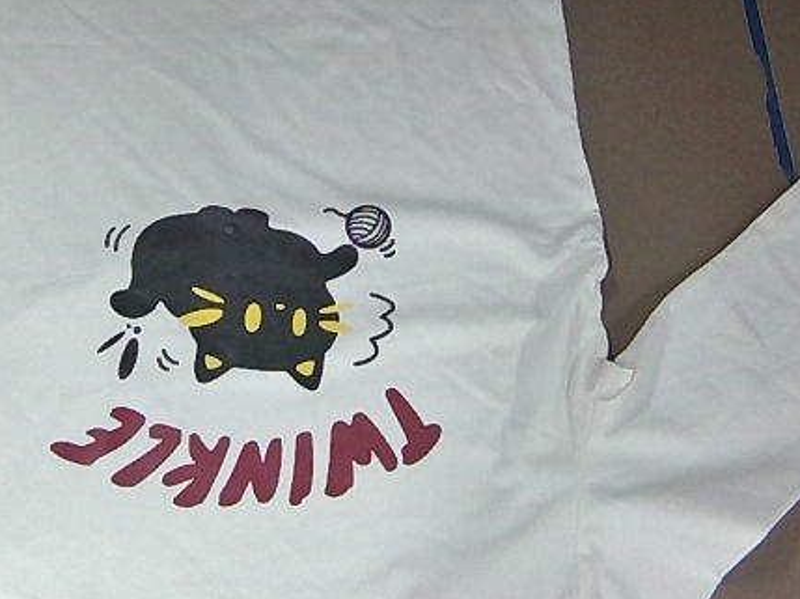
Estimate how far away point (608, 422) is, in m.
0.816
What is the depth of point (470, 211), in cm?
88.6
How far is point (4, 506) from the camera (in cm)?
78.3
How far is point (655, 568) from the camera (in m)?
0.788
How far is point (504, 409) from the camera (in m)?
0.825
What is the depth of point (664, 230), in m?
0.891
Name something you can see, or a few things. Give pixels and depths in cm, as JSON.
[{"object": "cream long-sleeve cat shirt", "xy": [258, 458], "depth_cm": 81.1}]
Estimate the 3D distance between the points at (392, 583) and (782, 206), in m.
0.379
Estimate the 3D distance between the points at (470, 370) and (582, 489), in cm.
10.3
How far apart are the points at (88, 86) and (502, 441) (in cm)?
37.9
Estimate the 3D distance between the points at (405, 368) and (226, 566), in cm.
16.9
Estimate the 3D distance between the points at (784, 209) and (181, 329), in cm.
42.4
